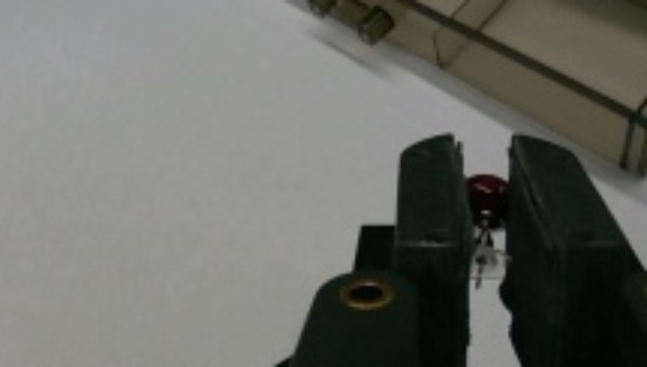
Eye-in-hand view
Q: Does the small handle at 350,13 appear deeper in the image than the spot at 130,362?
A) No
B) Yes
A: B
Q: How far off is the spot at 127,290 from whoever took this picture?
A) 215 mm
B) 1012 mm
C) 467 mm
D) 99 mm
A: A
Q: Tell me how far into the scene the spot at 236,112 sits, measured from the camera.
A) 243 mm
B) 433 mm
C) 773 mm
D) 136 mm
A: A
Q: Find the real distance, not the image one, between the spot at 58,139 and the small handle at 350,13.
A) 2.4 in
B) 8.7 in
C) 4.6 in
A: C
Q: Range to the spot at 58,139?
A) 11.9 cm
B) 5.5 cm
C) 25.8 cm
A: C
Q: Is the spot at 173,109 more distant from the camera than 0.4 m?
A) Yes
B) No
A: B
